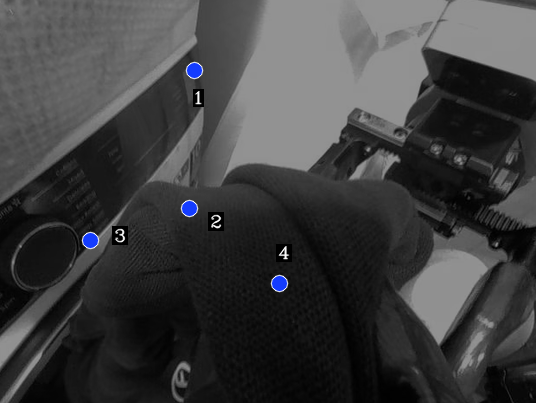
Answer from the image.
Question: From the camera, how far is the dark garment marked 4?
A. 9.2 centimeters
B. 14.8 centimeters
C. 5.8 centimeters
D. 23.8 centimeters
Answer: C

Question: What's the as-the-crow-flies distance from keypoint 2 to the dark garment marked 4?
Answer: 2.4 centimeters

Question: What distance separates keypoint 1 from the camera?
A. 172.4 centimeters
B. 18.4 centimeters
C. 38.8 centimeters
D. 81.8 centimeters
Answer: C

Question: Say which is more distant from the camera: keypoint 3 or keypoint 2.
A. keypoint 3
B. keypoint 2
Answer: A

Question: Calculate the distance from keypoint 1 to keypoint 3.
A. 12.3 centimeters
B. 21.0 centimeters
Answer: B

